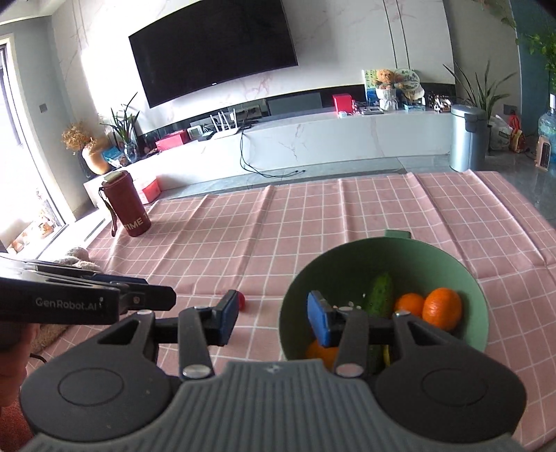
Can you tell how far pixel [195, 17] is from the camera?
1.26 m
How far is pixel [192, 65] from me, looking through this camera?
1.49 m
Which one is closer up, pixel [419, 202] or pixel [101, 258]?
pixel [419, 202]
How much farther from the camera is pixel [315, 132] than pixel [353, 203]?
1.08 m
